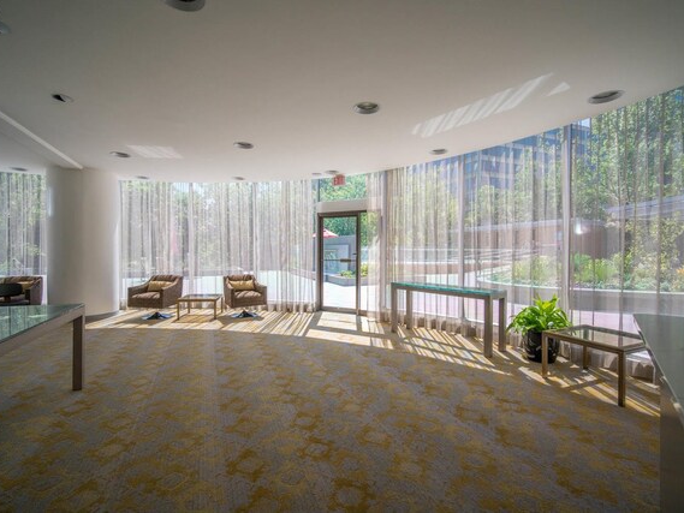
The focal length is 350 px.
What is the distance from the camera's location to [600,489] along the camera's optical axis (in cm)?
189

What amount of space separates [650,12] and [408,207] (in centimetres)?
398

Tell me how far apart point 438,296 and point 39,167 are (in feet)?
23.7

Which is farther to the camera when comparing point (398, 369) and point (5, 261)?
point (5, 261)

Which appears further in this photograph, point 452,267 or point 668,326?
point 452,267

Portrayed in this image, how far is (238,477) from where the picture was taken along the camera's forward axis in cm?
193

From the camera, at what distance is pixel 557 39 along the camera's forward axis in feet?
7.71

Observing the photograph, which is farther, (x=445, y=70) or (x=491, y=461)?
(x=445, y=70)

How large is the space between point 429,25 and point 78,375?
394 centimetres

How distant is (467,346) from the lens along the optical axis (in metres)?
4.69

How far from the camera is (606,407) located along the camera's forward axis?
2887 mm

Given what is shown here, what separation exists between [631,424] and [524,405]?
68cm

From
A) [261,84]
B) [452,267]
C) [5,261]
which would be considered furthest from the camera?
[5,261]

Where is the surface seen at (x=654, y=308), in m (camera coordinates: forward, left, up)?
(3.52, -3.04, -0.50)

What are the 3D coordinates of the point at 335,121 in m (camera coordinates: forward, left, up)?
(3.81, 0.07, 1.47)

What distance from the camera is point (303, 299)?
724 centimetres

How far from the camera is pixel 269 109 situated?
3470mm

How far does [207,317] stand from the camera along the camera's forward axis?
21.1 feet

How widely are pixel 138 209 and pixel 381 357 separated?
5.84 meters

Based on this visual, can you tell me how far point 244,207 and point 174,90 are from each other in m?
4.39

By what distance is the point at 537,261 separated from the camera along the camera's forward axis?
449 cm

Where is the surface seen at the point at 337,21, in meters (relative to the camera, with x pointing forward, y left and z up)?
(2.15, 0.03, 1.45)

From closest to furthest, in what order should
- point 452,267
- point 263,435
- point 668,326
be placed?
point 668,326, point 263,435, point 452,267
